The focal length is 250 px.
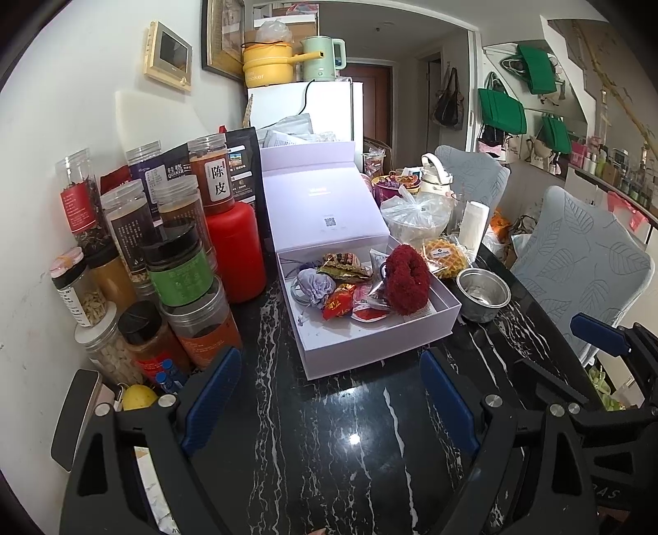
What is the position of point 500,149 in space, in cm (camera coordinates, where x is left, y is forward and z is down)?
(-136.5, 145.4, -101.9)

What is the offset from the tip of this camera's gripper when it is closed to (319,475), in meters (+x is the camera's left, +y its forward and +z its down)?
(0.007, 0.065, 0.163)

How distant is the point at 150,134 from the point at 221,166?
258 millimetres

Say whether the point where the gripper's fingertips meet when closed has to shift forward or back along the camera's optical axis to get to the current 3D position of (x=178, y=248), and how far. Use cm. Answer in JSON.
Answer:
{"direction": "forward", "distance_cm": 8.2}

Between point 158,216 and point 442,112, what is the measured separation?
2.398 m

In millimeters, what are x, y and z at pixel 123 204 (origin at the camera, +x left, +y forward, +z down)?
(223, 202, -81)

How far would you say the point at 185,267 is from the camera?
223mm

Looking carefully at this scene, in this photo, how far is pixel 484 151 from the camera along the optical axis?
1515 mm

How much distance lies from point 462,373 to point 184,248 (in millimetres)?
362

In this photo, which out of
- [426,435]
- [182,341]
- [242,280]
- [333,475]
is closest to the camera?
[333,475]

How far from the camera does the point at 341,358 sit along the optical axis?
11.31 inches

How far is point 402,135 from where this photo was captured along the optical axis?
3127mm

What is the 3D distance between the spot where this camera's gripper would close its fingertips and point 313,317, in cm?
24.8

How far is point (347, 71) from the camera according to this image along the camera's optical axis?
2.845 metres

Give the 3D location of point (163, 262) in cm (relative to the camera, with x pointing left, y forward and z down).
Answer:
(16.1, 20.9, -1.6)

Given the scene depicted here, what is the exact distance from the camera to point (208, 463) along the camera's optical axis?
0.644 ft

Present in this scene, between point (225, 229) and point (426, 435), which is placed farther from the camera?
point (225, 229)

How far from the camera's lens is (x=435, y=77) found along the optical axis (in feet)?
6.880

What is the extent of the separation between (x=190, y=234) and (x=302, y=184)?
33.5 centimetres

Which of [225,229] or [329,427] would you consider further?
[225,229]

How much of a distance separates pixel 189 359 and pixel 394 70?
163.96 inches

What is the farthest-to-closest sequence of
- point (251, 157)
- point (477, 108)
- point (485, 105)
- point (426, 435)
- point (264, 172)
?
point (477, 108)
point (485, 105)
point (264, 172)
point (251, 157)
point (426, 435)

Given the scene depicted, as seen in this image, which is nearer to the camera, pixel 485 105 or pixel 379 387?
pixel 379 387

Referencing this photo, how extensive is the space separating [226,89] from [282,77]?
0.243 meters

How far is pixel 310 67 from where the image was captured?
2.709ft

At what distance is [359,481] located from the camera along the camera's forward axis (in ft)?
0.619

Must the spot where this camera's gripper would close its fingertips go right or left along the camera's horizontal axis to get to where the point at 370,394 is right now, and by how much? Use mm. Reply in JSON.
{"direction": "right", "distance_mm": 52}
